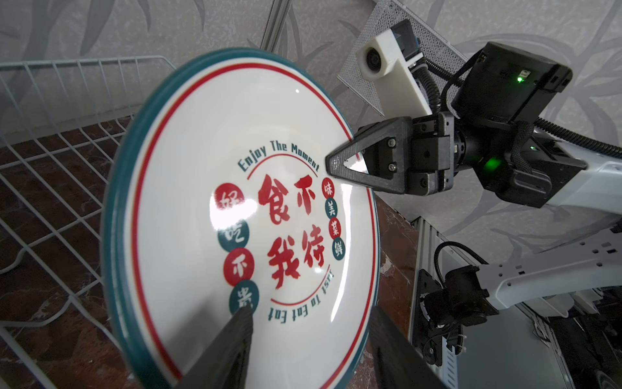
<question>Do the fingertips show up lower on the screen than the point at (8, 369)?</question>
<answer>nope</answer>
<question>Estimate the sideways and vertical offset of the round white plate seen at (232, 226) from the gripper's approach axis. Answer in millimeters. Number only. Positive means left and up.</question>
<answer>(+39, +23)</answer>
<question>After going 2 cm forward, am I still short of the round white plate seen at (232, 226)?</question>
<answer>yep</answer>
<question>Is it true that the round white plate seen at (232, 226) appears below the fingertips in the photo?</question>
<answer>nope</answer>
